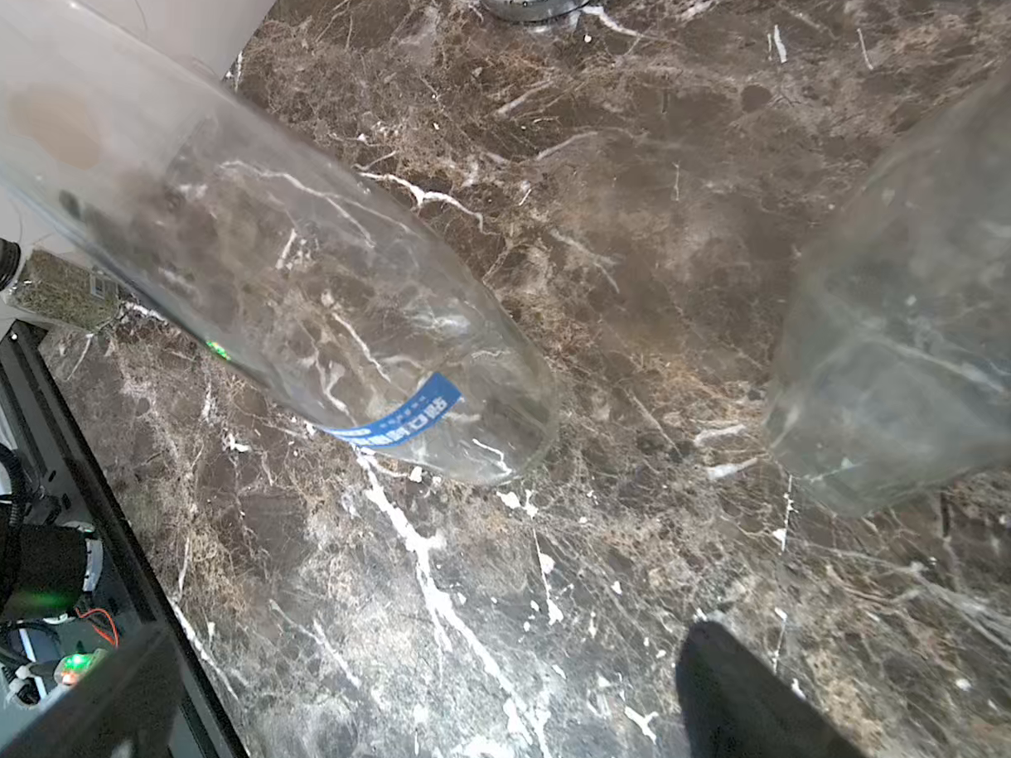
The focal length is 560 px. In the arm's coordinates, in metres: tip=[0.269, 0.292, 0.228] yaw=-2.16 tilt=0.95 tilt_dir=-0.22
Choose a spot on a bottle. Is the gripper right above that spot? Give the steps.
Bottle: at (1007, 286)
Going straight down, the gripper lands at: (626, 612)
Gap right in the picture ≈ 0.095 m
Gap up in the picture ≈ 0.053 m
Picture right, in the arm's axes = (cos(yaw), sin(yaw)) = (cos(-2.16), sin(-2.16)) = (-0.556, -0.831)
Picture up, in the arm's axes = (-sin(yaw), cos(yaw)) = (0.831, -0.556)
Move = gap right · picture right + gap up · picture up = 0.095 · (-0.556, -0.831) + 0.053 · (0.831, -0.556) = (-0.009, -0.108) m
New position = tip + move = (0.269, 0.292) + (-0.009, -0.108) = (0.260, 0.184) m
Distance to move = √((-0.009)² + (-0.108)²) = 0.108 m
Lined up (within 0.02 m)? 0.108 ≥ 0.02, so no
